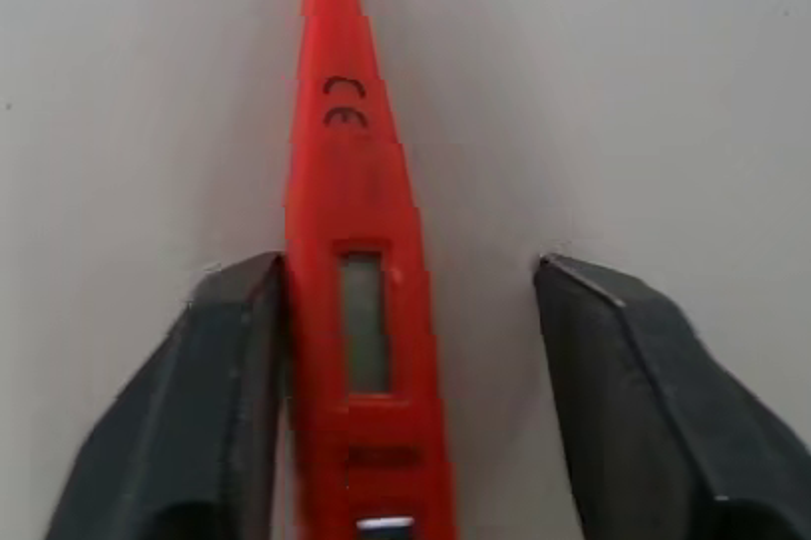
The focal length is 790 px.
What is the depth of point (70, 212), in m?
0.106
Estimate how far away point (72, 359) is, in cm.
10.0
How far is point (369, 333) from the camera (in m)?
0.090
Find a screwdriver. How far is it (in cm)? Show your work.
Position in the image: (355, 299)
Edge pixels: (287, 273), (424, 263)
Size in the image = √((424 − 287)² + (273 − 263)²) = 137 px
Real size ≈ 1.6 cm
Distance = focal length × real size / size in the image = 790 × 1.6 / 137 = 9.2 cm
